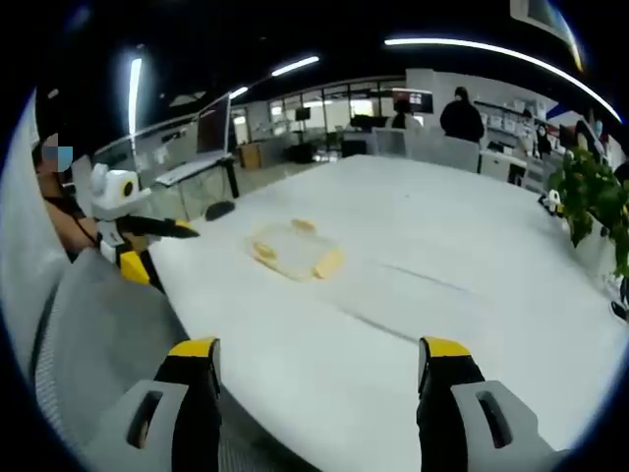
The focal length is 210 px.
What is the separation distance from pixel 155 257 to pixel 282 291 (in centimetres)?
36.9

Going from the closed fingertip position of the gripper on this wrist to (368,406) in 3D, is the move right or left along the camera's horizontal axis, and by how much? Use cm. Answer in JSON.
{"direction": "right", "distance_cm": 3.5}

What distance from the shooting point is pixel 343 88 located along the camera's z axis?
424.4 cm

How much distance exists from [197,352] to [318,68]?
604.6 cm

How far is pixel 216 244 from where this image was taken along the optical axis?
16.50 inches

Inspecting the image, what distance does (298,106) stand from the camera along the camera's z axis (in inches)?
186.93

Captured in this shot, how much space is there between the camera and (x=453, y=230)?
37.9 cm

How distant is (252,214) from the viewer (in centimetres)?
53.0

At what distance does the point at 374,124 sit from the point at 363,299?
4885mm

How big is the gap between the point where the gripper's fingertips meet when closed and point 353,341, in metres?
0.10

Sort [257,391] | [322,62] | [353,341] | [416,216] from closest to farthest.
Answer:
[257,391] < [353,341] < [416,216] < [322,62]

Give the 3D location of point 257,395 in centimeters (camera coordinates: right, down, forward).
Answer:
(-5.9, 15.1, 15.8)

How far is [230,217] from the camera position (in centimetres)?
53.7

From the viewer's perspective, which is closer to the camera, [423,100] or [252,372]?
[252,372]

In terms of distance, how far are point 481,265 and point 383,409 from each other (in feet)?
0.93

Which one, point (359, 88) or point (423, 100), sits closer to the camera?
point (423, 100)

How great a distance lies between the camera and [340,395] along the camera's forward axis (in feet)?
0.51

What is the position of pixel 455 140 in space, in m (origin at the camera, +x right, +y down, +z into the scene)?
(0.932, -0.689, 1.057)

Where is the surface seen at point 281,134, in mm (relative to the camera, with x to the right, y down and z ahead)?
(-908, -2711, 4693)

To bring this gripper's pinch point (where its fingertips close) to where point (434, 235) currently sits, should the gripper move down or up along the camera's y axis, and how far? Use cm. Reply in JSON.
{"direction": "up", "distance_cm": 6.8}

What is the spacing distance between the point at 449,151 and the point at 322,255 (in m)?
1.34

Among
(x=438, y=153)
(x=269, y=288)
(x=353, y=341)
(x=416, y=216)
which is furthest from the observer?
(x=438, y=153)

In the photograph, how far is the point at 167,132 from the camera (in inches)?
144.81

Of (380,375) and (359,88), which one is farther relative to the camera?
(359,88)

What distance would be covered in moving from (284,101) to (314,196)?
18.354ft

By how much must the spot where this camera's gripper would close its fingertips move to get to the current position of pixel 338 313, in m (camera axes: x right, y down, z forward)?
(0.014, 0.032, 0.117)

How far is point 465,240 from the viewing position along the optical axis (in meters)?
0.34
